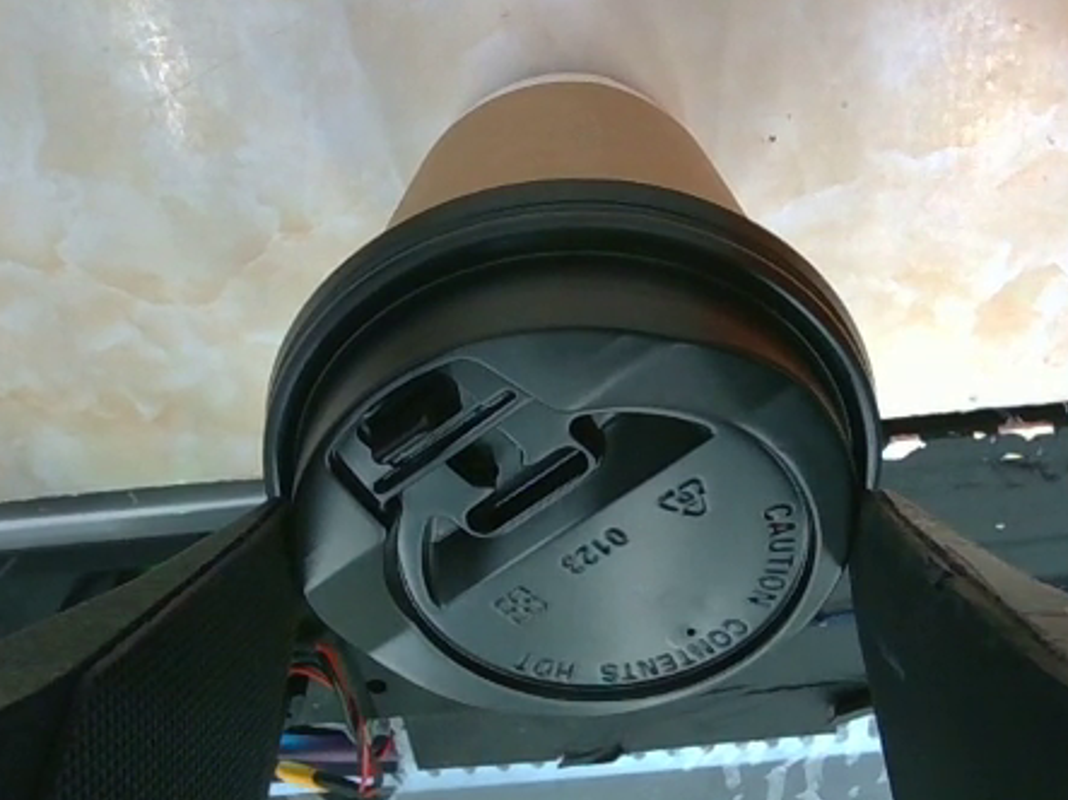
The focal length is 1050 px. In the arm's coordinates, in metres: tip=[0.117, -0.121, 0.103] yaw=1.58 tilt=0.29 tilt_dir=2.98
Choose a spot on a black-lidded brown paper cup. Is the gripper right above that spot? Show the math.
Black-lidded brown paper cup: pixel (570, 191)
Where the gripper would land: (576, 518)
Gap right in the picture ≈ -0.001 m
Gap up in the picture ≈ 0.048 m
Picture right, in the arm's axes = (cos(yaw), sin(yaw)) = (cos(1.58), sin(1.58)) = (-0.009, 1.000)
Picture up, in the arm's axes = (-sin(yaw), cos(yaw)) = (-1.000, -0.009)
Move = gap right × picture right + gap up × picture up = -0.001 × (-0.009, 1.000) + 0.048 × (-1.000, -0.009) = (-0.048, -0.001) m
Target = tip + move = (0.117, -0.121) + (-0.048, -0.001) = (0.069, -0.122) m
Distance to move = √((-0.048)² + (-0.001)²) = 0.048 m
Lined up (within 0.02 m)? 0.048 ≥ 0.02, so no
